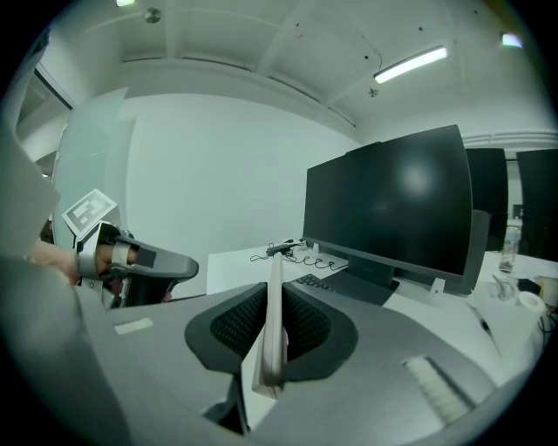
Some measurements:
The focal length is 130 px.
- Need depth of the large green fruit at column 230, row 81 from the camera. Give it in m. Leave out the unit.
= Not in frame.
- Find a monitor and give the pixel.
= column 388, row 205
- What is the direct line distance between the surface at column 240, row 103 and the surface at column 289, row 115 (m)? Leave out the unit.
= 0.71
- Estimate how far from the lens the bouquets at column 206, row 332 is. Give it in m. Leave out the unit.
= Not visible.
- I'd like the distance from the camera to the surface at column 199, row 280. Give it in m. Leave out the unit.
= 1.20
